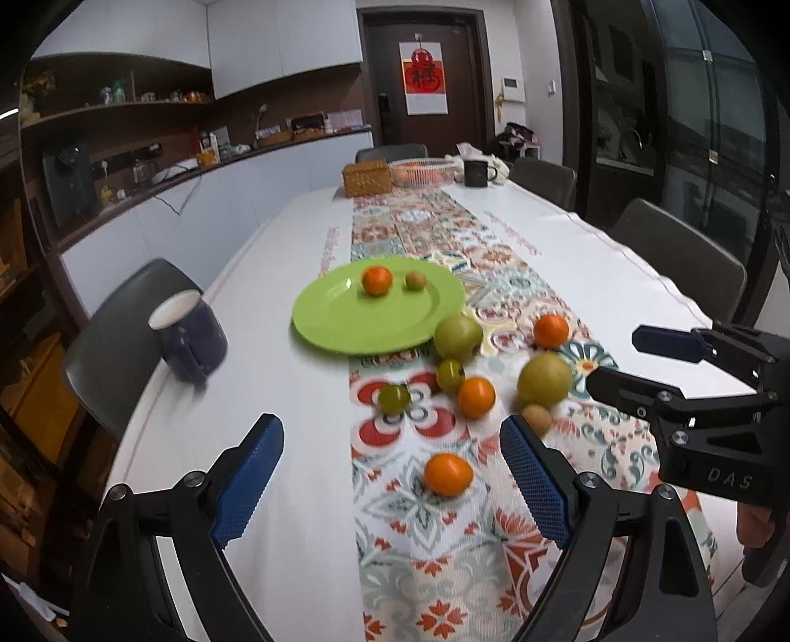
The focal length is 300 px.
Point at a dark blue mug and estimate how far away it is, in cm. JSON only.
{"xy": [193, 341], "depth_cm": 29.1}
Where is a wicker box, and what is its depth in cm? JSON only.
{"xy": [363, 179], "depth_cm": 88.7}
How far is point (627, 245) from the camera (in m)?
0.500
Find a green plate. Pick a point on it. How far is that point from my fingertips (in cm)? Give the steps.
Where the fingertips would meet: pixel (391, 414), depth ≈ 13.1 cm
Green plate: pixel (333, 313), depth ≈ 38.4 cm
Ahead = object depth - fingertip depth = 38.4 - 13.1 = 25.3 cm
Right of the fingertips ≈ -7.4 cm
Down from the fingertips ≈ -6.3 cm
Total distance = √(ahead² + right² + down²) = √(25.3² + (-7.4)² + (-6.3)²) = 27.1 cm
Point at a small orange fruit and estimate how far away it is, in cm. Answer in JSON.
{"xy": [448, 475], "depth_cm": 18.4}
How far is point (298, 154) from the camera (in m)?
1.668
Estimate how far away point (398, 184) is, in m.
0.995
